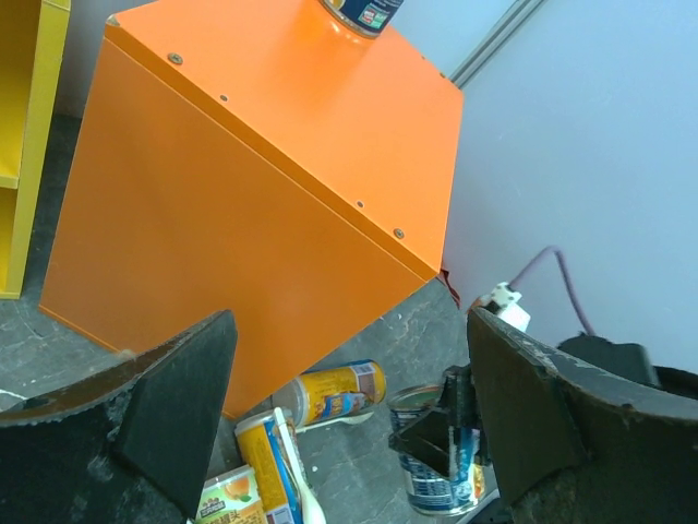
- How far laterally do the gripper fingers have to travel to be aligned with the blue Progresso can at column 366, row 16?
- 0.6 in to the right.
- How far laterally do the gripper fingers have to travel to be aligned with the blue soup can at column 434, row 496?
- 3.1 in to the right.
- if the hand moves 24 in straight ahead, does it still fall short of the blue Progresso can at column 366, row 16
Return a boolean.
- False
